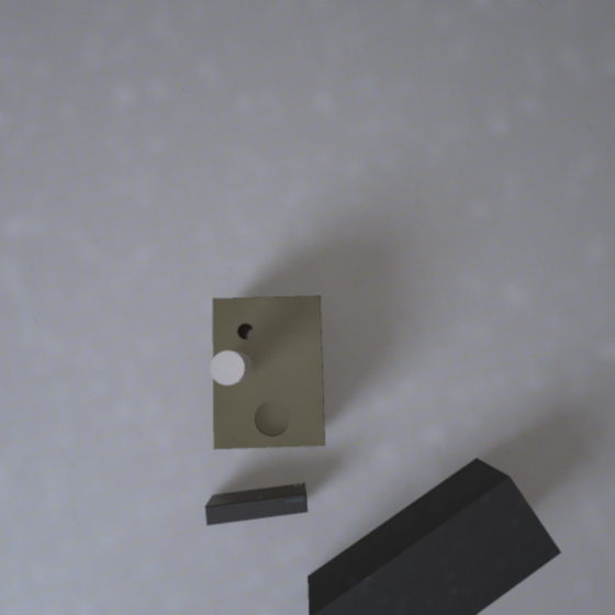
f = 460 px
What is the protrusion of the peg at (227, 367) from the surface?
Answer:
about 1.6 in
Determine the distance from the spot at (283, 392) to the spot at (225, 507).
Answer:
about 3.7 in
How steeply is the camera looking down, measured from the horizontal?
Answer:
about 84°
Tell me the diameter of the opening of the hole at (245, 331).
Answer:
about 0.4 in
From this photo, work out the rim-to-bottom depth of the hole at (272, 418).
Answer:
about 0.2 in
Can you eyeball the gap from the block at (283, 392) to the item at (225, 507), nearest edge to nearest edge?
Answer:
about 1.4 in
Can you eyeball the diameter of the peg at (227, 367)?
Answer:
about 0.7 in
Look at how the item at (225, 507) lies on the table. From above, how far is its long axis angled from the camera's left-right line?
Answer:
about 7°
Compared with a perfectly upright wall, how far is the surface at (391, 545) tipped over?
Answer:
about 0°
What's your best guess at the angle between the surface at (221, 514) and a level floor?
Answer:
about 0°
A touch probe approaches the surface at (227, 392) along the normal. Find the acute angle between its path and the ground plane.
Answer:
about 90°
